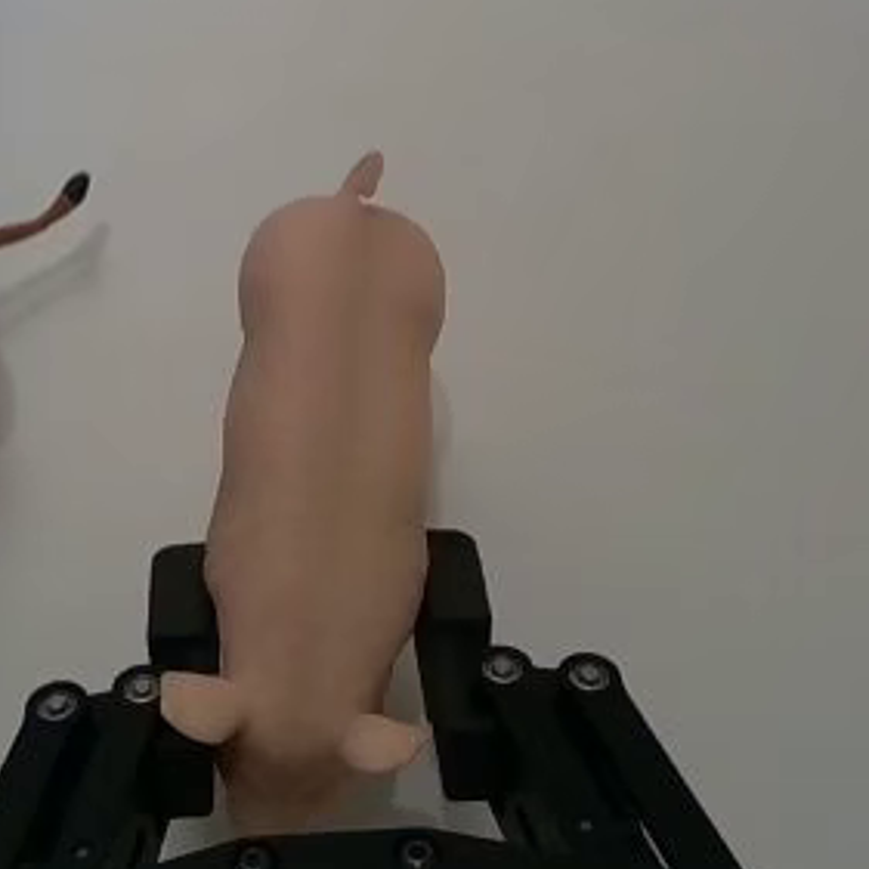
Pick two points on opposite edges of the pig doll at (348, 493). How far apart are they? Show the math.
True span ≈ 2.9 cm
Endpoints: (218, 487), (431, 497)
Apparent span = √((431 − 218)² + (497 − 487)²) = 213 px
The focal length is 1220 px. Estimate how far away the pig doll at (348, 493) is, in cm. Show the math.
Depth = focal length × true span ÷ apparent span = 1220 × 2.9 ÷ 213 = 16.6 cm
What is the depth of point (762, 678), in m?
0.19
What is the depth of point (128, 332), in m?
0.22
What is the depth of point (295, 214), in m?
0.17
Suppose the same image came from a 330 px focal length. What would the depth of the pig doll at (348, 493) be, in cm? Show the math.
Depth = focal length × true span ÷ apparent span = 330 × 2.9 ÷ 213 = 4.5 cm
